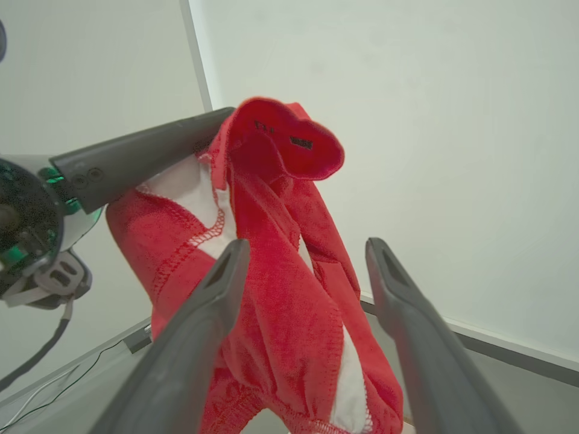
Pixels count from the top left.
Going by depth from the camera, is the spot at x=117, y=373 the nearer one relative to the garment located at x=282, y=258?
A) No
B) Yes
A
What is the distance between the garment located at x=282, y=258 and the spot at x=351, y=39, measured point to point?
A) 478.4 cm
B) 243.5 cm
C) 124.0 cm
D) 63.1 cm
D
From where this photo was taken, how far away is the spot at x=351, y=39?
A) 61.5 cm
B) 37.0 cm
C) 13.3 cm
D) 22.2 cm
A
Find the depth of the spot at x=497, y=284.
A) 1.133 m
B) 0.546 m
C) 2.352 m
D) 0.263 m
B
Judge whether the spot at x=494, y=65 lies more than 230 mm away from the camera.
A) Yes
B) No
A
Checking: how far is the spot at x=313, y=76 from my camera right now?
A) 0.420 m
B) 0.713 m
B
